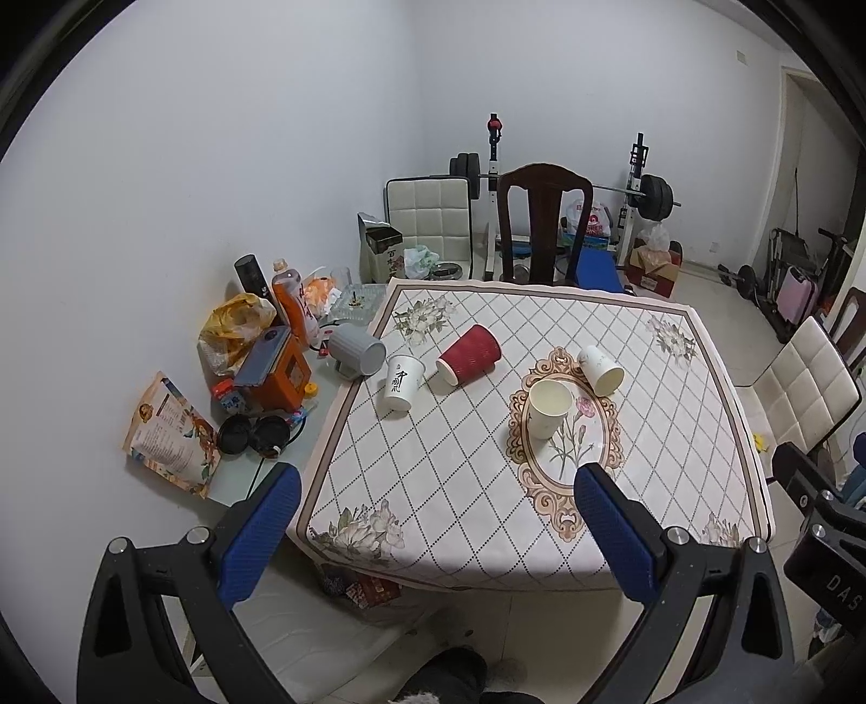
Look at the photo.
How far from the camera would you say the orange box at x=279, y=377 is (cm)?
59.8
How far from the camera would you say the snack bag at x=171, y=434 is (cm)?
46.8
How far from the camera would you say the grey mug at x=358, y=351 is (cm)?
66.5
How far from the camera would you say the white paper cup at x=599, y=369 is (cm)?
59.5
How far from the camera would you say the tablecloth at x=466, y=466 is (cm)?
55.4
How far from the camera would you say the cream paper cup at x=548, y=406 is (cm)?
52.0
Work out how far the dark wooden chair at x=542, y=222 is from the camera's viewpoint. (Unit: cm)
132.6
